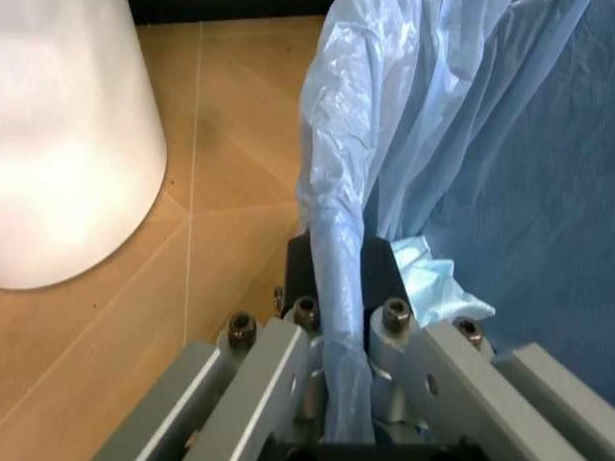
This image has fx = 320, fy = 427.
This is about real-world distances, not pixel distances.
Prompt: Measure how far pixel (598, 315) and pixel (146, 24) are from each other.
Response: 89.6 centimetres

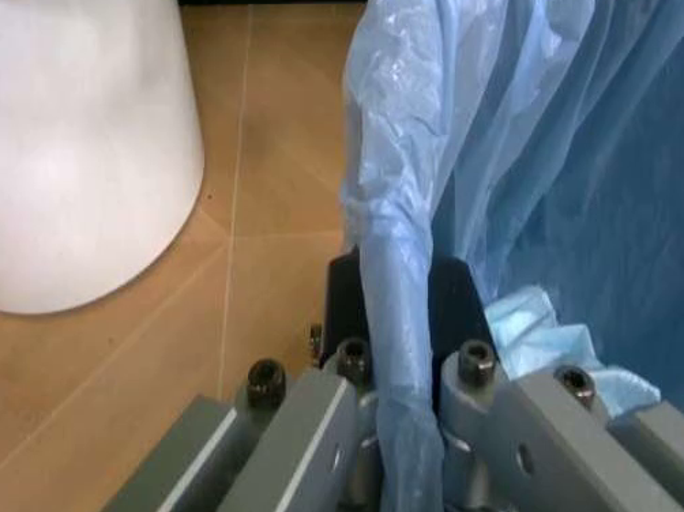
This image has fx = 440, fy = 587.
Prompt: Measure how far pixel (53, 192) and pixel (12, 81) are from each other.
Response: 9.6 centimetres

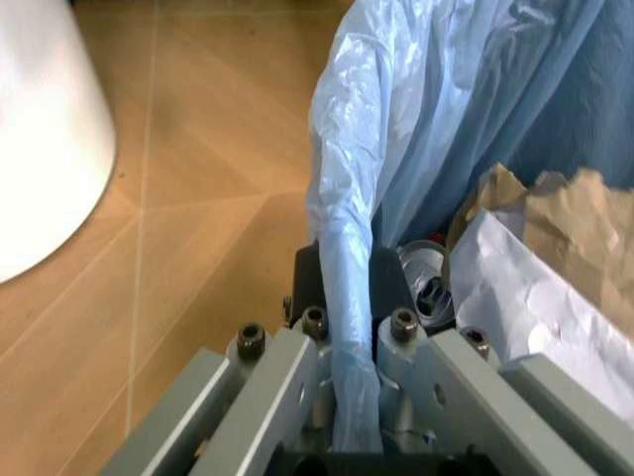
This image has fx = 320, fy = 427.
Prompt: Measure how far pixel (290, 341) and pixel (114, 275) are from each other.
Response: 46.1 centimetres

